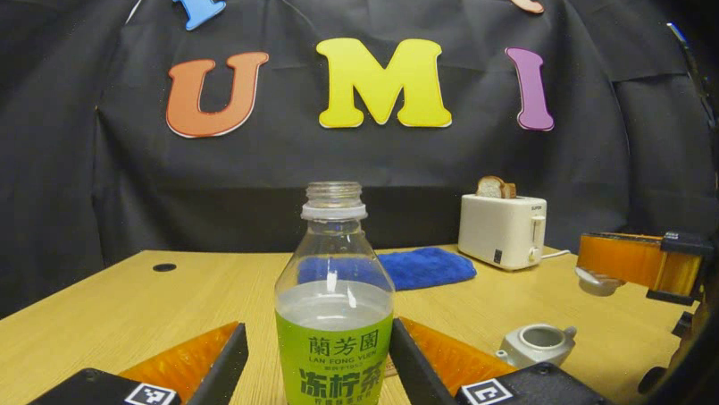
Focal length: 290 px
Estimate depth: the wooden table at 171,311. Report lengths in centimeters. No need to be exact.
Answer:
29 cm
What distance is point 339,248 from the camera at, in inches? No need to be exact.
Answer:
5 in
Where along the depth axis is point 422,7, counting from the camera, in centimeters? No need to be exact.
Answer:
63 cm
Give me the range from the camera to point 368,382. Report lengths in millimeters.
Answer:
117 mm
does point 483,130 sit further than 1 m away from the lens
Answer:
No
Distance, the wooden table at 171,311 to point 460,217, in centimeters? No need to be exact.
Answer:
66 cm
